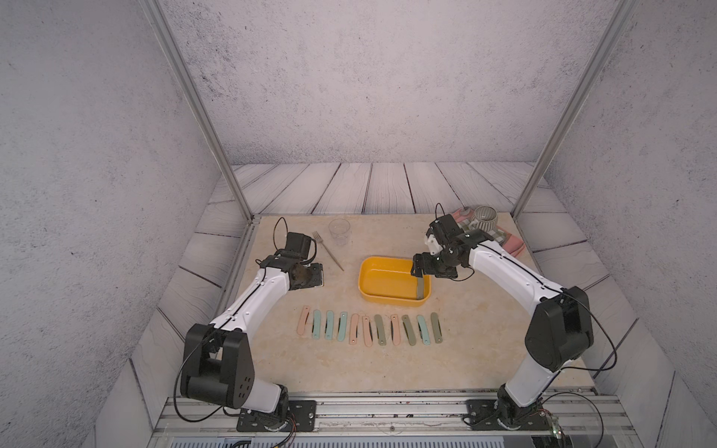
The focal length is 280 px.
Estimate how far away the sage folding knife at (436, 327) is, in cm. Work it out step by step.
Real size ≈ 10.2 cm
Endpoints: (433, 311), (440, 343)
Size in the image = √((440 - 433)² + (343 - 311)²) = 33 px
Distance from the camera = focal length × real size / size in the image = 280 × 10.2 / 33 = 86.5 cm
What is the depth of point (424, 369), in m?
0.829
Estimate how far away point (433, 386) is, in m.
0.798
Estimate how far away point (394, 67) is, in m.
0.834
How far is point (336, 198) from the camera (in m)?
1.206
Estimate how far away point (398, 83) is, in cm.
86.9
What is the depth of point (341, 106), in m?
0.918
